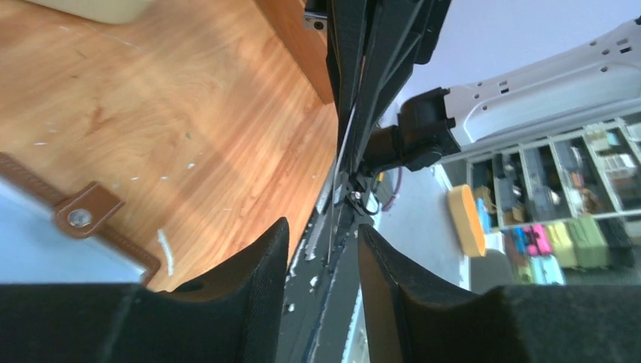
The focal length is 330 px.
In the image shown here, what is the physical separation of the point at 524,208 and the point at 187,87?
15.114ft

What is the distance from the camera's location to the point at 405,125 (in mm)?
432

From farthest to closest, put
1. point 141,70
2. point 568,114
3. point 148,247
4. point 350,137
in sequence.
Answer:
point 568,114, point 141,70, point 148,247, point 350,137

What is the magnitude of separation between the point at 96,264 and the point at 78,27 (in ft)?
0.529

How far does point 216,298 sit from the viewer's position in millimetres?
57

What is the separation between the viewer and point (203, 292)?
6.6cm

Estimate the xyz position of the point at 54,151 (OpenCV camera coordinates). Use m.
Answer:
(-0.163, -0.020, 0.193)

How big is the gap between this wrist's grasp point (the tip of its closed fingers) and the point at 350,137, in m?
0.042

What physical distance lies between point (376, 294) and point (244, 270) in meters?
0.037

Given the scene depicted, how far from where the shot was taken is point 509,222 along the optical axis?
160.35 inches

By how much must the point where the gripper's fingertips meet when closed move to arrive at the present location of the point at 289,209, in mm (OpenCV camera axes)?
(-39, 8, 202)

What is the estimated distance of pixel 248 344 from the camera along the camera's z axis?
0.228 ft

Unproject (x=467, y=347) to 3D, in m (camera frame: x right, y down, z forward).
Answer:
(0.019, 0.021, 0.042)

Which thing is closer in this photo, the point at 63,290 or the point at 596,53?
the point at 63,290

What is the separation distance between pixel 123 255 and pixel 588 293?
21.9 centimetres

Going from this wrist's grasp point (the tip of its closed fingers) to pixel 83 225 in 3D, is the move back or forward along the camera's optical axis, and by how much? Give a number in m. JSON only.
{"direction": "forward", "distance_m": 0.019}

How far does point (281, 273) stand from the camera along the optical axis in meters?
0.119

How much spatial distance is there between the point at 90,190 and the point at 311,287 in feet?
0.766

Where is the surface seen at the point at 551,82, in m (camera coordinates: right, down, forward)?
(0.238, -0.109, 0.341)

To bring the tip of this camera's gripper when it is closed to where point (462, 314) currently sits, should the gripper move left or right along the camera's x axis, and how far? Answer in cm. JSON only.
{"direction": "right", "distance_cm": 1.9}

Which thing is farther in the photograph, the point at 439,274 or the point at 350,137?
the point at 439,274

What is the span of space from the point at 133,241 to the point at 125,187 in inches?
1.46

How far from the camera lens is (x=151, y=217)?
231 mm

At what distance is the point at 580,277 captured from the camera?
339.6 centimetres

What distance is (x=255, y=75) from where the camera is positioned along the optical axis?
1.170 ft

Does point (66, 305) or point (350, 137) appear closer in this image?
point (66, 305)

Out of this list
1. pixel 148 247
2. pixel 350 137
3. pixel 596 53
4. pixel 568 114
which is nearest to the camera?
pixel 350 137
